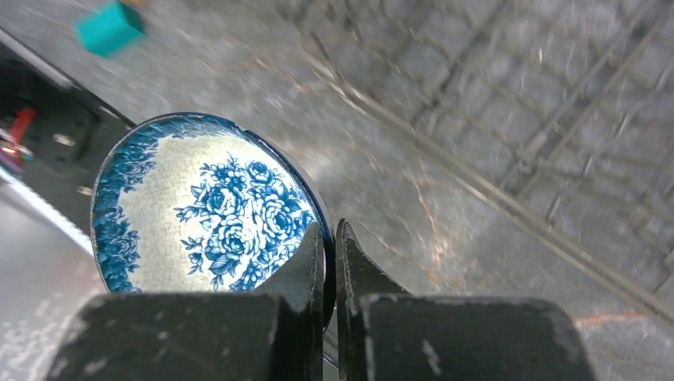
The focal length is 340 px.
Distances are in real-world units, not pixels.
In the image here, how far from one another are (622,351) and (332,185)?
24.3 centimetres

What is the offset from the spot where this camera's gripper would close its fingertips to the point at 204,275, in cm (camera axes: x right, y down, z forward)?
(-7.0, 3.0, 3.9)

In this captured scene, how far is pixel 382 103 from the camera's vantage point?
27.7cm

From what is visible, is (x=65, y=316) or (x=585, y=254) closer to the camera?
(x=585, y=254)

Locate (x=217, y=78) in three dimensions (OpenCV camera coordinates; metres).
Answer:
(-0.106, -0.102, 0.308)

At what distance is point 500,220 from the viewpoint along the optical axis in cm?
25.9

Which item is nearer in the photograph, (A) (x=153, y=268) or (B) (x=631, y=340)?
(A) (x=153, y=268)

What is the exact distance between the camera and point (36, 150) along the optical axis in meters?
0.342

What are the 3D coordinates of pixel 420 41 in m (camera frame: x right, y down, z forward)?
(0.067, -0.119, 0.270)

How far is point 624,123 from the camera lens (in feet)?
0.792

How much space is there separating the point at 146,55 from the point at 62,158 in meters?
0.133

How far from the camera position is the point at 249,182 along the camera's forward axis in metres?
0.178

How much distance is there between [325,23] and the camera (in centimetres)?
28.7

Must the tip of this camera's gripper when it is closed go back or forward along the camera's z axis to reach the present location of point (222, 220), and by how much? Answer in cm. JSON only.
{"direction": "forward", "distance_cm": 3.9}

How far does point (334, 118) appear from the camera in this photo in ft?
0.937

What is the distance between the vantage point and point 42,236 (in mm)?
346

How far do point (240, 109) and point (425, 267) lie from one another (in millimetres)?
207

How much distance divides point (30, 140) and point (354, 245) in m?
0.395

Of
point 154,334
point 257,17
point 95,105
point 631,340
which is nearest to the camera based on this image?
point 154,334

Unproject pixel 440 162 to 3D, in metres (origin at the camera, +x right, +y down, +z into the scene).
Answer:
(0.082, -0.023, 0.268)

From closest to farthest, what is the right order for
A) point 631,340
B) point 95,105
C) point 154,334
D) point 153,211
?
point 154,334 → point 153,211 → point 631,340 → point 95,105

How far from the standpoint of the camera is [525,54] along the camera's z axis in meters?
0.255

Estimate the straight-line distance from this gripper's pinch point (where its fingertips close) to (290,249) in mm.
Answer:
40

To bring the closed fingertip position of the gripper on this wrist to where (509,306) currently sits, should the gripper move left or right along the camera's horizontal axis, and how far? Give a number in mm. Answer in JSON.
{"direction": "right", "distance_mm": 19}

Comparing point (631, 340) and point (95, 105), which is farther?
point (95, 105)

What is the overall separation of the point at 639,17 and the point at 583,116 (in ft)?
0.248

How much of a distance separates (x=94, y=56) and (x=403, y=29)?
11.71 inches
